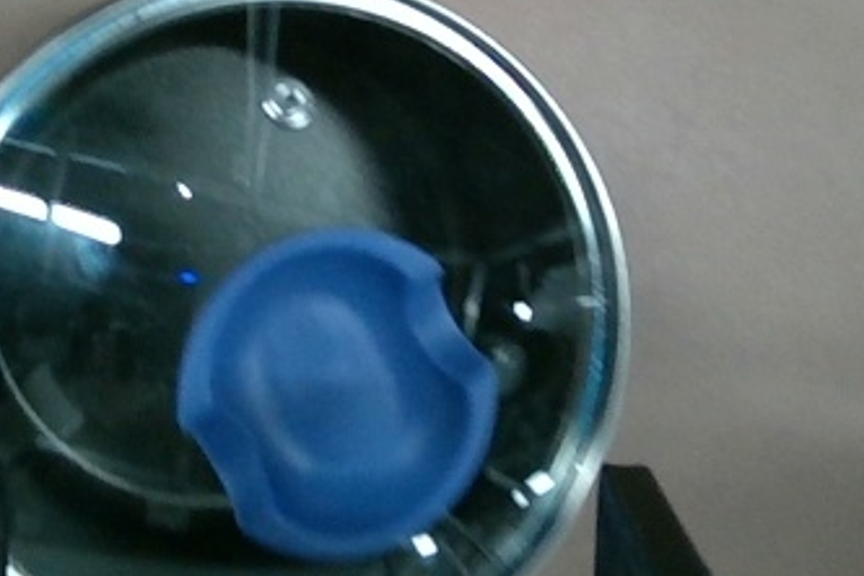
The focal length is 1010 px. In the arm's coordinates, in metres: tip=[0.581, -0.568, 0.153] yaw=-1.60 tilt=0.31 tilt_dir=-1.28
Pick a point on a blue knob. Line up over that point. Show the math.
Blue knob: pixel (338, 400)
Going straight down, the gripper lands at: (274, 477)
Gap right in the picture ~ 0.014 m
Gap up in the picture ~ 0.011 m
Picture right, in the arm's axes = (cos(yaw), sin(yaw)) = (cos(-1.60), sin(-1.60)) = (-0.029, -1.000)
Picture up, in the arm's axes = (-sin(yaw), cos(yaw)) = (1.000, -0.029)
Move = gap right * picture right + gap up * picture up = 0.014 * (-0.029, -1.000) + 0.011 * (1.000, -0.029) = (0.011, -0.014) m
Goal = tip + move = (0.581, -0.568) + (0.011, -0.014) = (0.592, -0.582) m
Length of the move = sqrt(0.011**2 + (-0.014)**2) = 0.018 m
Lined up before moving (within 0.02 m)? 0.018 < 0.02, so yes
